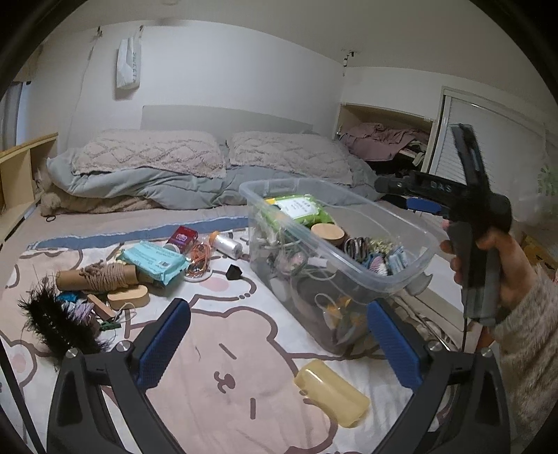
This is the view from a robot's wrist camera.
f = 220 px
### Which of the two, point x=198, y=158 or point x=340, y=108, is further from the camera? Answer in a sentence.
Comparing point x=340, y=108 and point x=198, y=158, the more distant object is point x=340, y=108.

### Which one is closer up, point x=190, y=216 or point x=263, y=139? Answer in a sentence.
Between point x=190, y=216 and point x=263, y=139, the one that comes first in depth is point x=190, y=216.

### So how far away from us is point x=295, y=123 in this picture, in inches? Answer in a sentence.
Seen from the camera, point x=295, y=123 lies at a depth of 52.3 inches.

